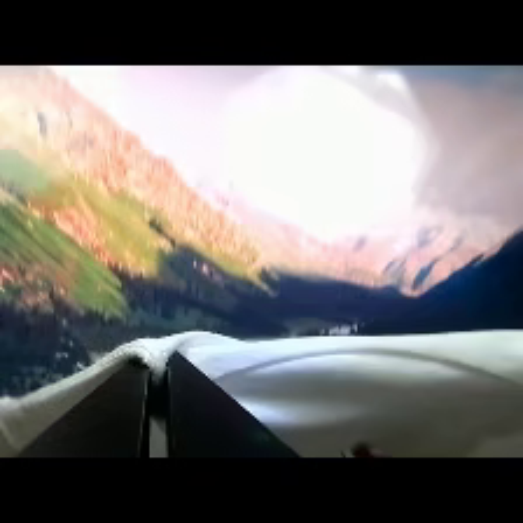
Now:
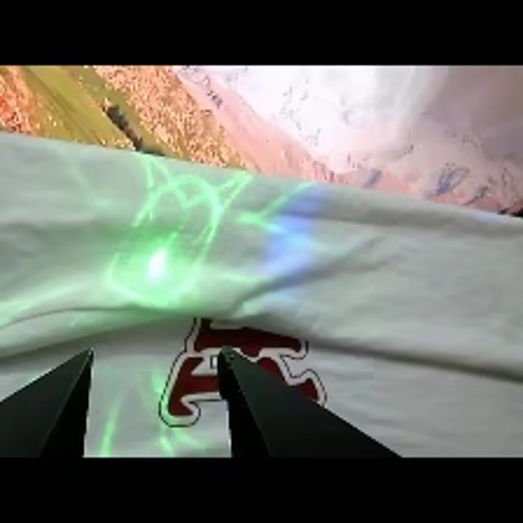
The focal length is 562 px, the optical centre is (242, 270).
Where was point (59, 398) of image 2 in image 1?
on the gripper
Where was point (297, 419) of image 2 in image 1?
on the gripper
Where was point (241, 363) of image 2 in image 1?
on the gripper
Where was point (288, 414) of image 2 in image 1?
on the gripper
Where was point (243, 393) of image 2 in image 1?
on the gripper
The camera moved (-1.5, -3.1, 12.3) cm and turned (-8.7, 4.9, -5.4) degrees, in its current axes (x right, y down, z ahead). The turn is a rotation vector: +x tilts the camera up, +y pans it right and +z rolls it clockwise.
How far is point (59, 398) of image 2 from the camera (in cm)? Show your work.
Same point in image 1: it moves with the camera, so can't triangulate
Depth by eye ≈ 12.4 cm
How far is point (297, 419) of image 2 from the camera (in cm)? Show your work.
Same point in image 1: it moves with the camera, so can't triangulate
Depth by eye ≈ 11.6 cm
